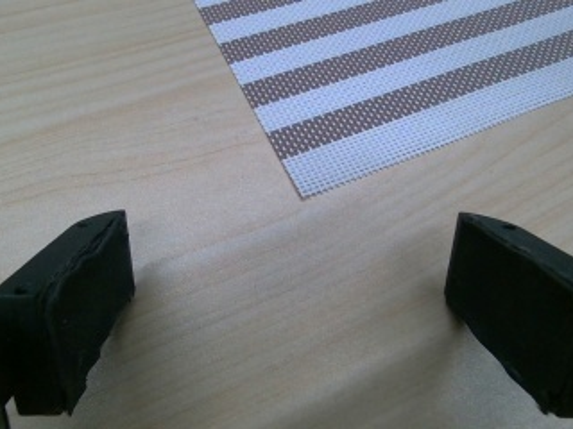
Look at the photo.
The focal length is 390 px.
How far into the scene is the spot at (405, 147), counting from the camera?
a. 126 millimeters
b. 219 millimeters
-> a
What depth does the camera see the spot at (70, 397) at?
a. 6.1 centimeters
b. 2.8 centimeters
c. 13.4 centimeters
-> a
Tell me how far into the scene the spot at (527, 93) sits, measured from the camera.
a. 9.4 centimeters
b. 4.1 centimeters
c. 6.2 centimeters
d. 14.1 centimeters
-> d
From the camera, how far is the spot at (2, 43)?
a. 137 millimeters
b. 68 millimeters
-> a
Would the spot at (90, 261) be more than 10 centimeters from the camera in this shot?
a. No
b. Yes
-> a
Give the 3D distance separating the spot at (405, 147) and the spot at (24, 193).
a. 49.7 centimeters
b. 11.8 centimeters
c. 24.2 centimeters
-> b
